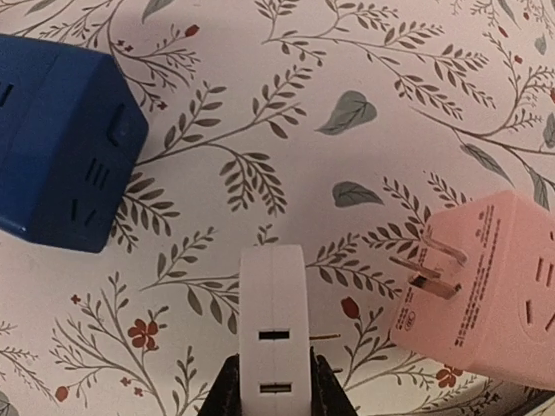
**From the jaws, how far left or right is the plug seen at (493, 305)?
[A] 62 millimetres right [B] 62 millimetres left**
A

